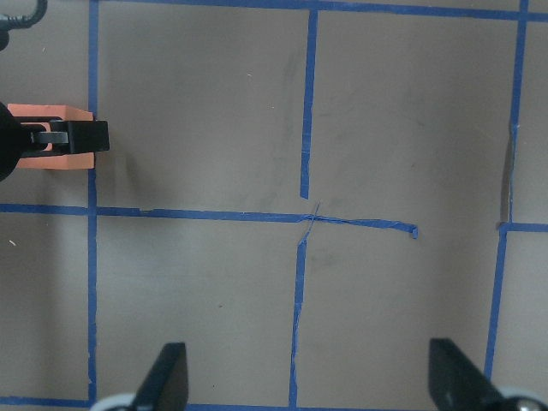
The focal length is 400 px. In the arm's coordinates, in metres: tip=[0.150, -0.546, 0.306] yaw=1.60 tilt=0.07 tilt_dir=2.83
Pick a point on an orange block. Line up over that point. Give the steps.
Orange block: pixel (69, 162)
Where the gripper would land: (282, 246)
Gap right in the image: about -0.212 m
Gap up in the image: about 0.099 m
Image right, in the arm's axes = (cos(yaw), sin(yaw)) = (cos(1.60), sin(1.60)) = (-0.029, 1.000)
Image up, in the arm's axes = (-sin(yaw), cos(yaw)) = (-1.000, -0.029)
Move = gap right * image right + gap up * image up = -0.212 * (-0.029, 1.000) + 0.099 * (-1.000, -0.029) = (-0.093, -0.215) m
Goal = tip + move = (0.150, -0.546) + (-0.093, -0.215) = (0.057, -0.761) m
Distance to move = sqrt((-0.093)^2 + (-0.215)^2) = 0.234 m
Lined up already (within 0.02 m)? 0.234 >= 0.02, so no
